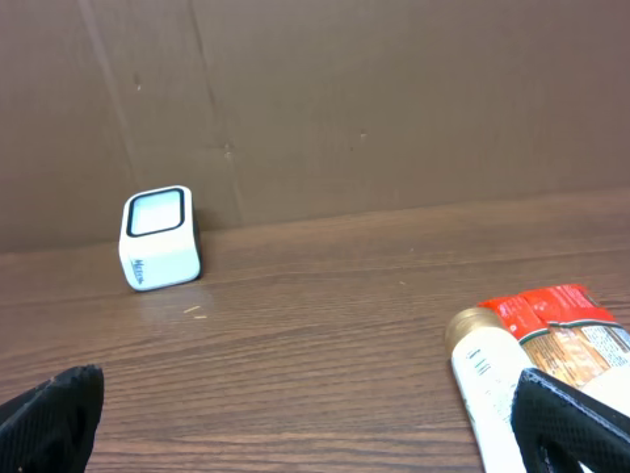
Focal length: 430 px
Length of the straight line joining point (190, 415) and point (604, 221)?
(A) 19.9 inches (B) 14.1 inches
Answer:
(A) 19.9 inches
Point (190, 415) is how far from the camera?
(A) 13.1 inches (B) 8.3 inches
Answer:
(A) 13.1 inches
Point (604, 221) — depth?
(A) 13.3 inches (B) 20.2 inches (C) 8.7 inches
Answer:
(B) 20.2 inches
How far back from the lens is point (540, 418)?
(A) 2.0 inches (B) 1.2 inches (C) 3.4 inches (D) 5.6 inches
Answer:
(C) 3.4 inches
